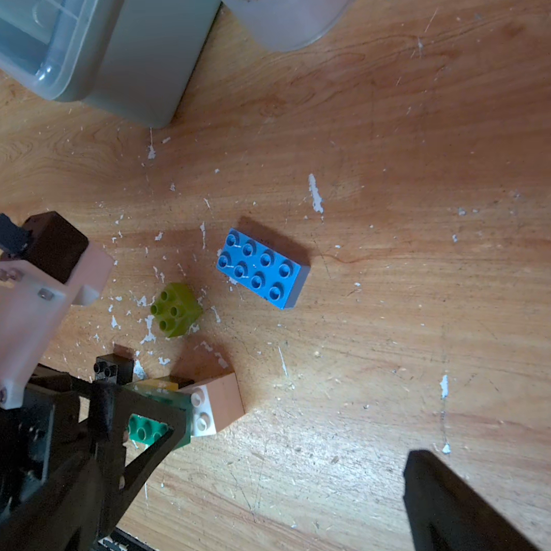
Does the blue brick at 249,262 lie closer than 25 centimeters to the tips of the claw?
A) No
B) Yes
B
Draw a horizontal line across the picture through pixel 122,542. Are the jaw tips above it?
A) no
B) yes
B
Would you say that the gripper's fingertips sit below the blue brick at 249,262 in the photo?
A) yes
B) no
A
